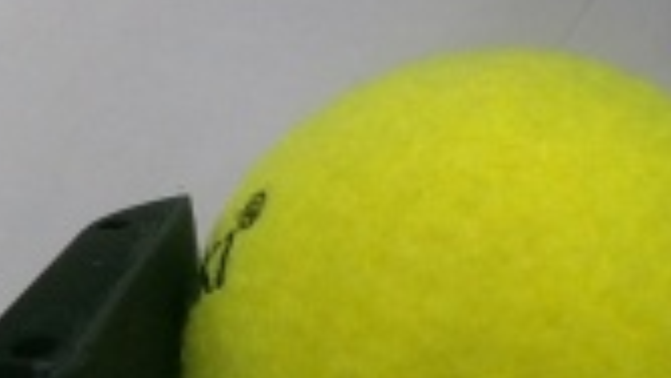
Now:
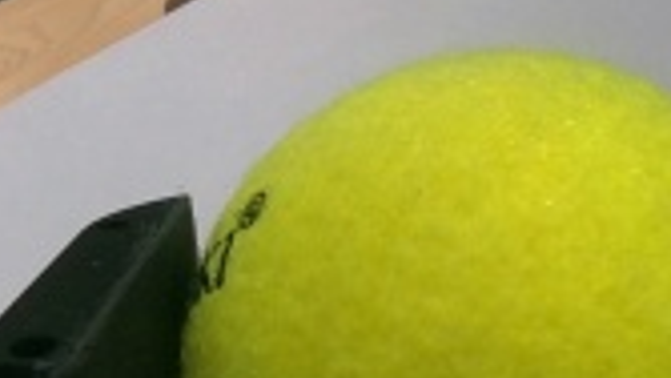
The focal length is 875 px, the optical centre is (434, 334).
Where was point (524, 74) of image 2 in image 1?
moved
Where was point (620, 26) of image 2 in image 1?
out of view
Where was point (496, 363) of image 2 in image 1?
moved
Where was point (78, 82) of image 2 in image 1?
out of view
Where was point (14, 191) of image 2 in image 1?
out of view
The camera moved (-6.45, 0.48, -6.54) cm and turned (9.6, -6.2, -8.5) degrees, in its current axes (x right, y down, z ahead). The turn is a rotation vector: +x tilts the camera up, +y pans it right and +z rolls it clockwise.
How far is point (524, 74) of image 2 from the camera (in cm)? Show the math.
Same point in image 1: it moved, so can't triangulate
Depth ~ 9.2 cm
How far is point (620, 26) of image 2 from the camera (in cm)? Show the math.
Same point in image 1: out of view, so can't triangulate
Depth ~ 44.4 cm
